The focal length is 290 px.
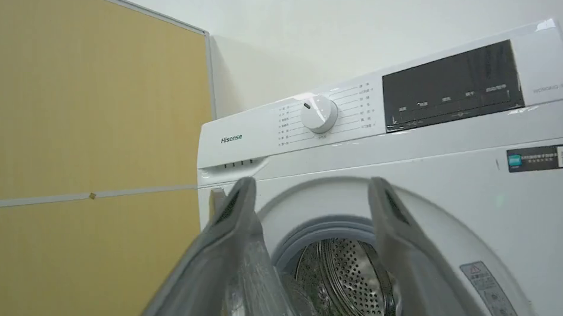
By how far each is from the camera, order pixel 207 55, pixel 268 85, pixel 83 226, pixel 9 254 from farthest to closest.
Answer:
pixel 207 55 → pixel 268 85 → pixel 83 226 → pixel 9 254

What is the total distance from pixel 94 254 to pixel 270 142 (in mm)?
748

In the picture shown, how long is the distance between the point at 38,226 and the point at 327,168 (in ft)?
2.734

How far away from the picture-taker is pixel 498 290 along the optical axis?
0.311 m

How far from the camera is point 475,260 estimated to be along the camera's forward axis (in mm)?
328

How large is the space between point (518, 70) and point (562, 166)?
11.3 cm

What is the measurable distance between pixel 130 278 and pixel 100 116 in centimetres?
52.9

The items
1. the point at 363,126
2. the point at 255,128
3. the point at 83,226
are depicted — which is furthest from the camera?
the point at 83,226

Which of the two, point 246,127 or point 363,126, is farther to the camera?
point 246,127

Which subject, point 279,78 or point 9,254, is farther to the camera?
point 279,78

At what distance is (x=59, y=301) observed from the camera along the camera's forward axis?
0.834m

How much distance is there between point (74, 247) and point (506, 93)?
1.071 meters

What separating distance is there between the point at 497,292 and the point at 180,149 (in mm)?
1070

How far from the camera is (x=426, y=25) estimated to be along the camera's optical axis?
0.750 m

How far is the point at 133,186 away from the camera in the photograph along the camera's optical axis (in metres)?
1.012

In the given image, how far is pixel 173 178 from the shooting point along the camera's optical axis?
3.666 ft

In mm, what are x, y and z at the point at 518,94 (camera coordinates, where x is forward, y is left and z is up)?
(297, -258, 70)

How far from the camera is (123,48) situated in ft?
3.383

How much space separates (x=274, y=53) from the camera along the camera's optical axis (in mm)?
1058

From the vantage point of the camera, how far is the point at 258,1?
3.615 ft

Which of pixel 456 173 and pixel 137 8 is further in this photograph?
pixel 137 8

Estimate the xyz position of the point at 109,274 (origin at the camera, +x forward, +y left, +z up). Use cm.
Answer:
(93.5, 53.3, -36.2)

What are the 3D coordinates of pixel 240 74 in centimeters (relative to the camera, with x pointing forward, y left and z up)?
(116.0, 15.4, 31.9)
